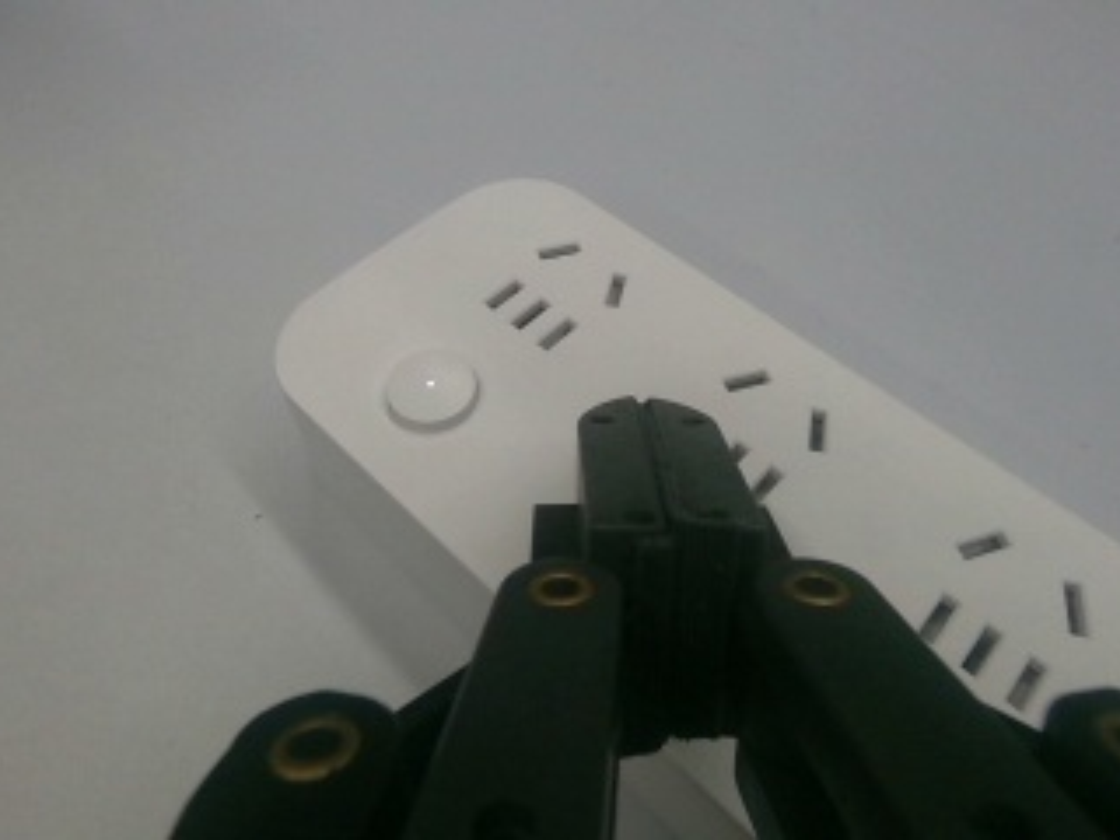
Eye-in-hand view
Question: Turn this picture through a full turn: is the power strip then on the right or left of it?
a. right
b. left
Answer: a

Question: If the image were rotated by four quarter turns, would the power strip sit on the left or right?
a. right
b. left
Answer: a

